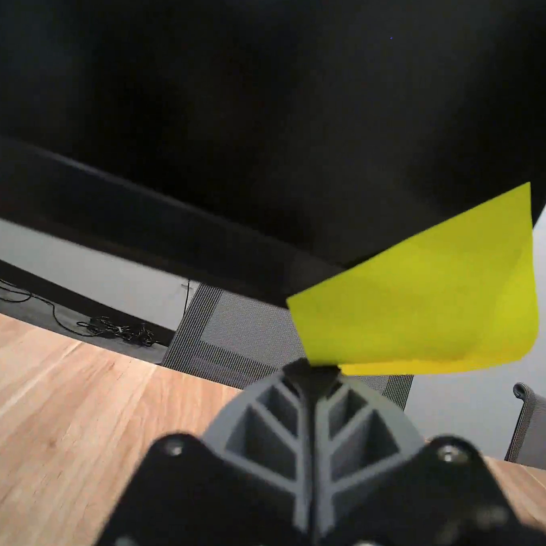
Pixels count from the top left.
The physical width of the yellow-green sticky note comes out to 70 mm.
The distance from the yellow-green sticky note at pixel (446,302) to the curved black monitor at pixel (246,78) is 76 mm.
Between the curved black monitor at pixel (246,78) and the yellow-green sticky note, the greater distance from the camera belongs to the yellow-green sticky note.
